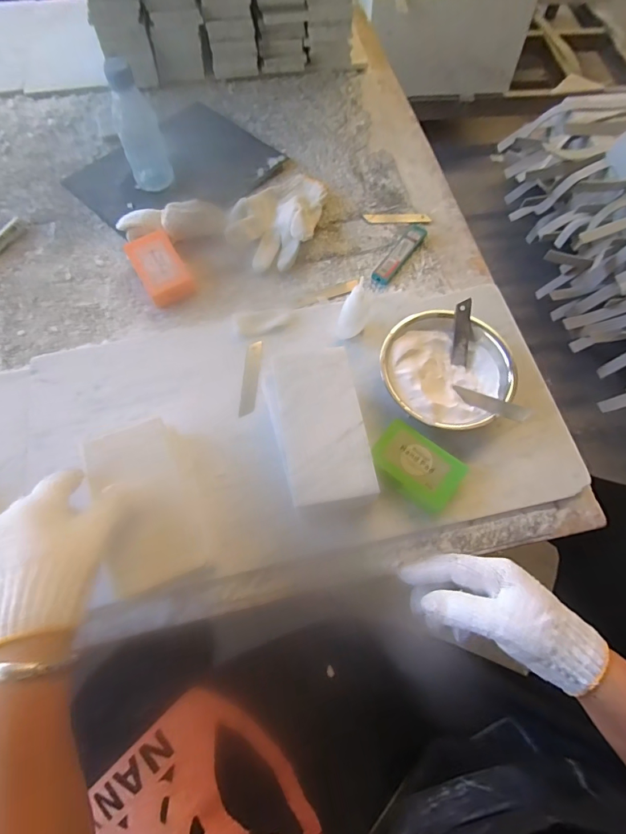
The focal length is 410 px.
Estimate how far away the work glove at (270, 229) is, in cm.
59.2
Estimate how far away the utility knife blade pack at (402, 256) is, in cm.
58.9
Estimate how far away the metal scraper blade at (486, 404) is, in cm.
46.8
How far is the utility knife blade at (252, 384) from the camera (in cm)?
49.6
